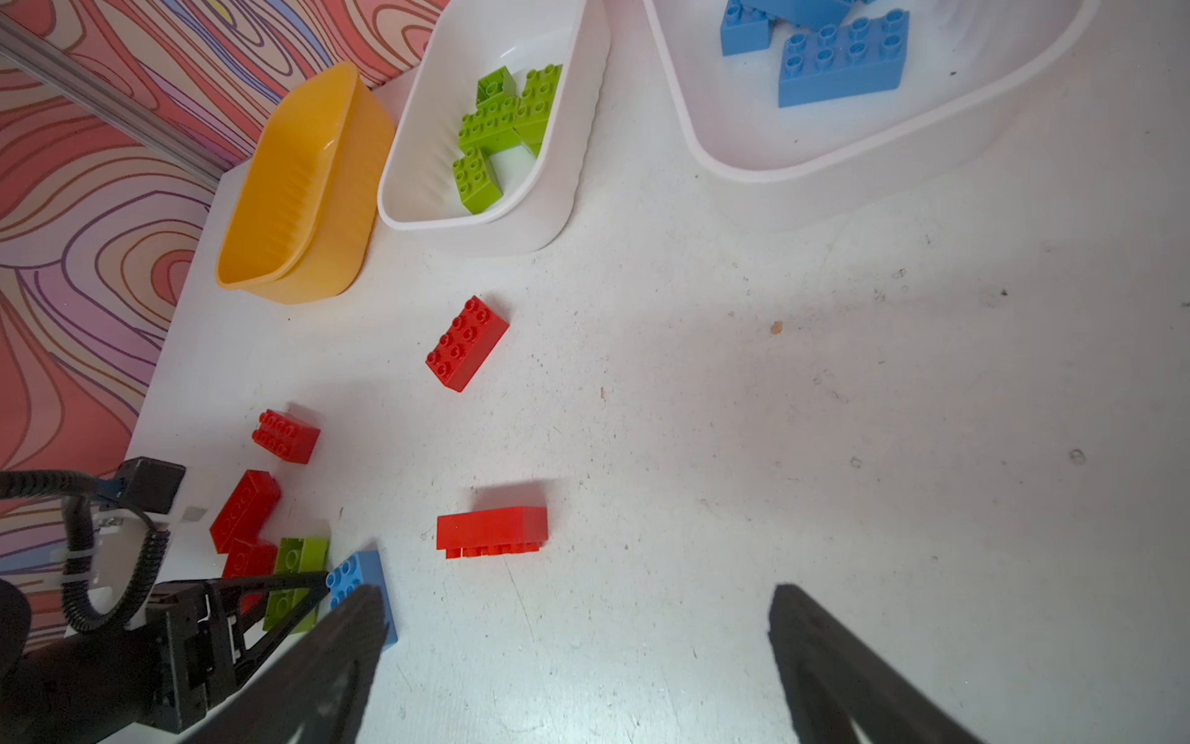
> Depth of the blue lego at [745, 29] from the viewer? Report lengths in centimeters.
That's 28.2 cm.
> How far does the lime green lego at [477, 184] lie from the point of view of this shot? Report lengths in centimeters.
Roughly 35.9 cm from the viewpoint.
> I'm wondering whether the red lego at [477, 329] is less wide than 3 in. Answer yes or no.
Yes
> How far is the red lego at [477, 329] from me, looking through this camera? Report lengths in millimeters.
Its depth is about 314 mm.
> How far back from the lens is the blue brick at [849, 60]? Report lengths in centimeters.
About 24.0 cm from the camera.
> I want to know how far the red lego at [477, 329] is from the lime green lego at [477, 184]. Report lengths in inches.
Somewhere around 5.1 in.
